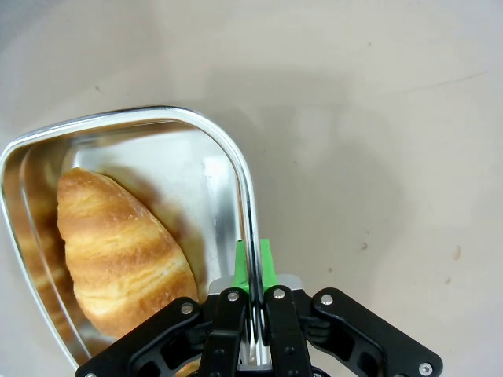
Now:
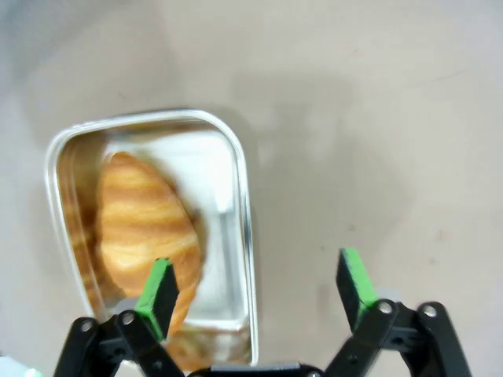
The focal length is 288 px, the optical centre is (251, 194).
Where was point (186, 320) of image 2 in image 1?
hidden
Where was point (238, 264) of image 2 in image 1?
hidden
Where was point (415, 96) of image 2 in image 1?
[440, 96]
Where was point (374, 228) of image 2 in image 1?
[388, 246]
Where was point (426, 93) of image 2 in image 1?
[452, 92]
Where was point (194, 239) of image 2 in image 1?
[181, 262]
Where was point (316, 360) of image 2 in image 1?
out of view
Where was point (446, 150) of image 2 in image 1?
[470, 158]
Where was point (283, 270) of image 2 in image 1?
hidden
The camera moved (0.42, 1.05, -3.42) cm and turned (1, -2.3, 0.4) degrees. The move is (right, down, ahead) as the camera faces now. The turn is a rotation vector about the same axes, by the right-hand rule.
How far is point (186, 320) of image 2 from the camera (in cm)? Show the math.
Match in image 1: hidden, so can't triangulate
Depth ≈ 22.8 cm
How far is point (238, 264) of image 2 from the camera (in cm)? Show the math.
Match in image 1: hidden, so can't triangulate
Depth ≈ 21.1 cm
